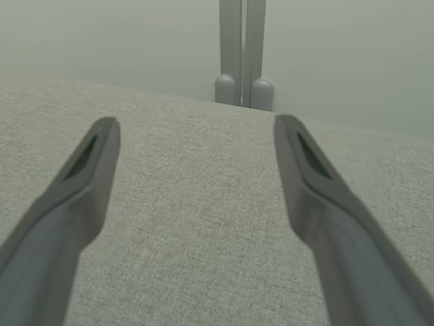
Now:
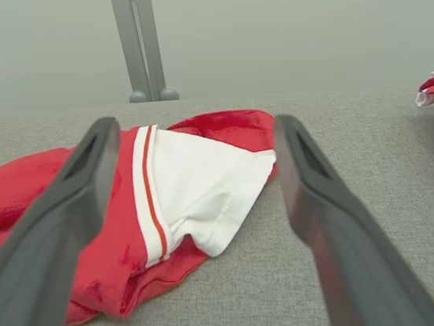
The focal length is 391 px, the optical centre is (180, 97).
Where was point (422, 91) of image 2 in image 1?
out of view
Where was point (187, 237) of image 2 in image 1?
out of view
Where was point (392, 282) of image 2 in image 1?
on the gripper
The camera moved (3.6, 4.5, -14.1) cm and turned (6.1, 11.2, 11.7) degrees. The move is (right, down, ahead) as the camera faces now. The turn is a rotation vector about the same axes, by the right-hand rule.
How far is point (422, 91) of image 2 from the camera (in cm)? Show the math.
Match in image 1: out of view, so can't triangulate
Depth by eye ≈ 36.8 cm
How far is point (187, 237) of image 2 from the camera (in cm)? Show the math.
Match in image 1: out of view, so can't triangulate
Depth by eye ≈ 27.8 cm
